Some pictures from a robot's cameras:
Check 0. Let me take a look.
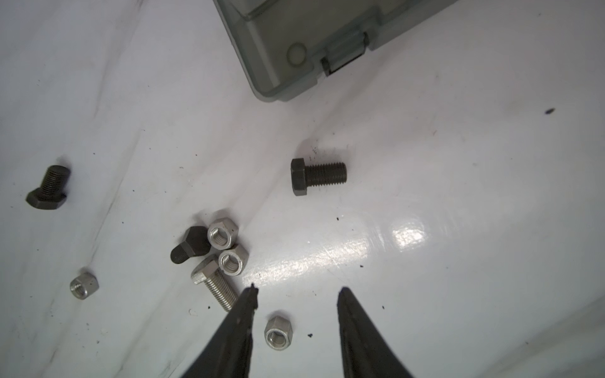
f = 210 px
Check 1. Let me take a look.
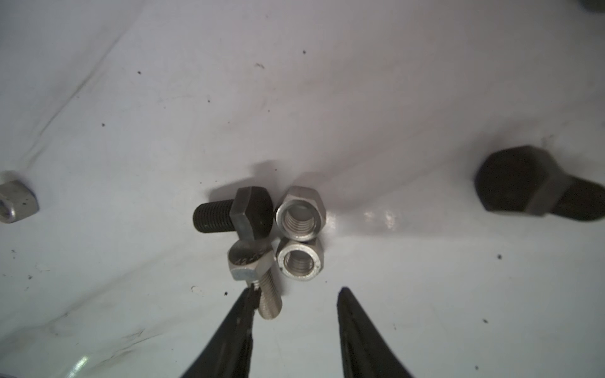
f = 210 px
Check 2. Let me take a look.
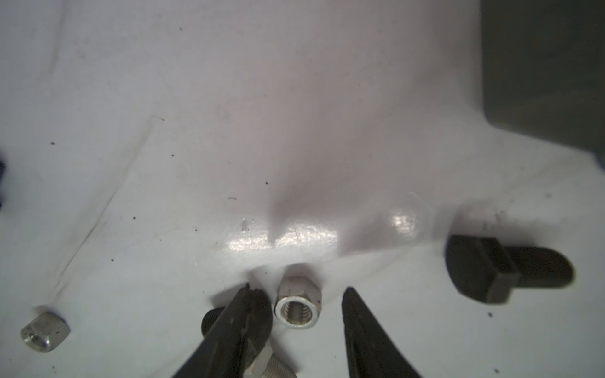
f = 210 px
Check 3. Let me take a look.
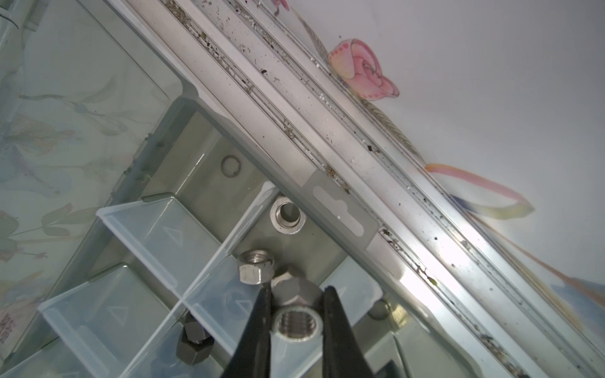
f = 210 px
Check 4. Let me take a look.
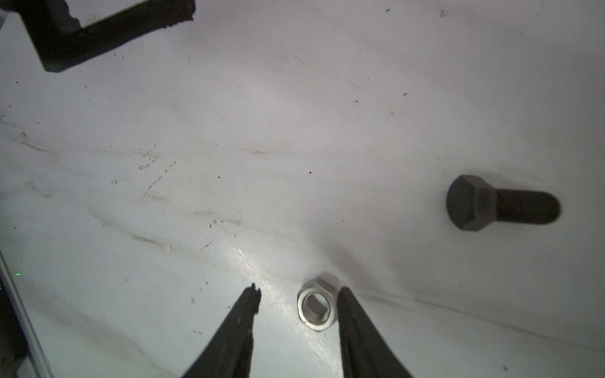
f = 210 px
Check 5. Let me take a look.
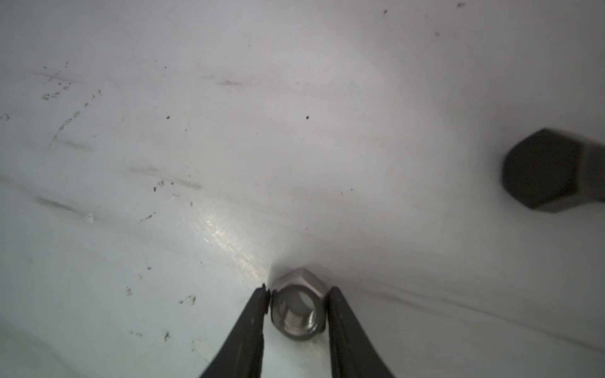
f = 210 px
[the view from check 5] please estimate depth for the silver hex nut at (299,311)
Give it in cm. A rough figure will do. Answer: about 9 cm
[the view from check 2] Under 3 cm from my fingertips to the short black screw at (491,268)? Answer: no
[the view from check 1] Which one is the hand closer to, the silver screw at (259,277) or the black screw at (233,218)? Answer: the silver screw
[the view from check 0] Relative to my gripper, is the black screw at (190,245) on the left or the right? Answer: left
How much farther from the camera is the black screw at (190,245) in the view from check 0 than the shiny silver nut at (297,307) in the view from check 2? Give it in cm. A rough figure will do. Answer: 6 cm
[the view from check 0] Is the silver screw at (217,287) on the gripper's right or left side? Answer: left
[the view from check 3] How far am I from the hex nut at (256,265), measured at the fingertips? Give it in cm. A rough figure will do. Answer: about 5 cm
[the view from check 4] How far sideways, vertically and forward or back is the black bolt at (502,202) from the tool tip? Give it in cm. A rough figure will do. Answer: 10 cm right, 3 cm up, 2 cm forward
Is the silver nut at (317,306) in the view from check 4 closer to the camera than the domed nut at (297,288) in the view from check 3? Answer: no
